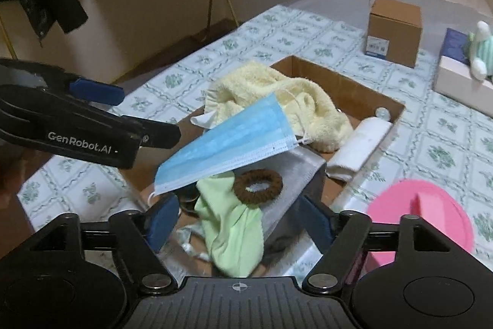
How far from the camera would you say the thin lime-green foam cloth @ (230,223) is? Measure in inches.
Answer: Somewhere near 10.6 in.
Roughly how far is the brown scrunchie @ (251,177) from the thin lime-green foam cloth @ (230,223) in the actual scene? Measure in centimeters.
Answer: I get 6.1 cm.
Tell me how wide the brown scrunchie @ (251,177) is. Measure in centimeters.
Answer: I'd put it at 5.2 cm.
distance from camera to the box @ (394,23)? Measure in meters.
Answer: 0.503 m, roughly.
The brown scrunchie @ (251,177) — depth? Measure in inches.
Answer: Approximately 12.2 in.
